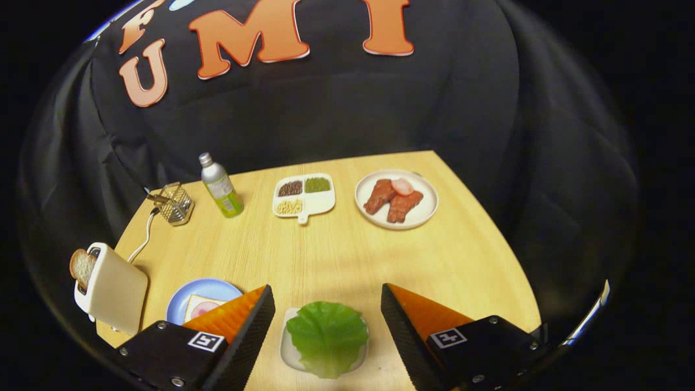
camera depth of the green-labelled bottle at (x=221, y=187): 439 millimetres
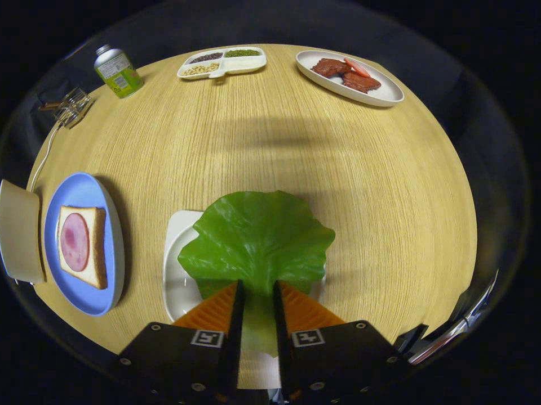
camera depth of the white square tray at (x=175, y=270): 138 millimetres
